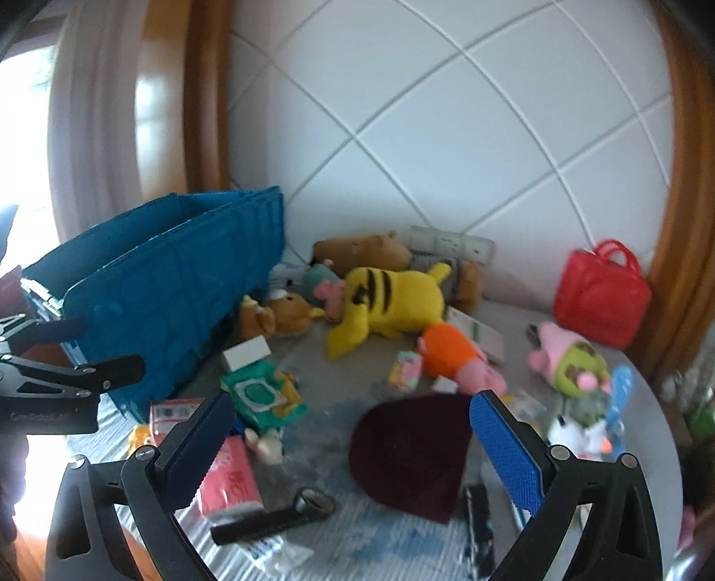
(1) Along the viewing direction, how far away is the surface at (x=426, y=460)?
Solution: 35.4 cm.
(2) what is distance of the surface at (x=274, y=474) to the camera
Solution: 34.6 cm.
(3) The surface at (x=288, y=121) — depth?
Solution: 76.5 cm.
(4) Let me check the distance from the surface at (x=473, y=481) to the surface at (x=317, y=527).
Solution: 24.1 cm.
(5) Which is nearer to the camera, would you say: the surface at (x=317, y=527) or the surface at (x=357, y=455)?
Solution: The surface at (x=317, y=527).
